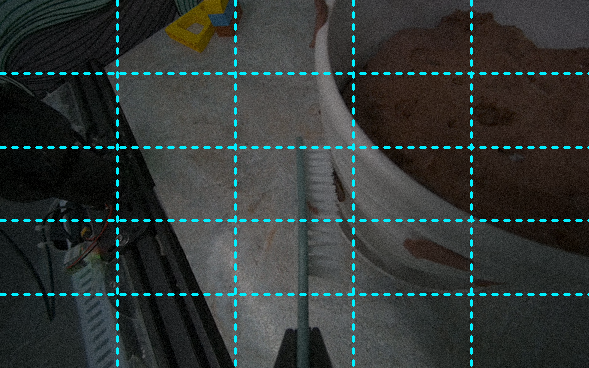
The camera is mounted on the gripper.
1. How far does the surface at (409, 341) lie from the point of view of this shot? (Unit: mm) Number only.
200
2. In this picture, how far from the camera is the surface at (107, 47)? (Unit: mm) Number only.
389
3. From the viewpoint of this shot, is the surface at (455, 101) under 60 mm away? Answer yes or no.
No.
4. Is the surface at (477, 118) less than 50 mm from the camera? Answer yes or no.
No.
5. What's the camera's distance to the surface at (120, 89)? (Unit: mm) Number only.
340
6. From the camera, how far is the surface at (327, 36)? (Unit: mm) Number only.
100
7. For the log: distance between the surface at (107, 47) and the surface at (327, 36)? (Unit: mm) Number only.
502
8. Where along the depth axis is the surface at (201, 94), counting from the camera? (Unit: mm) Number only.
307
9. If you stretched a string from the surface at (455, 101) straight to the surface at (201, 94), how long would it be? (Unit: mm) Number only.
309
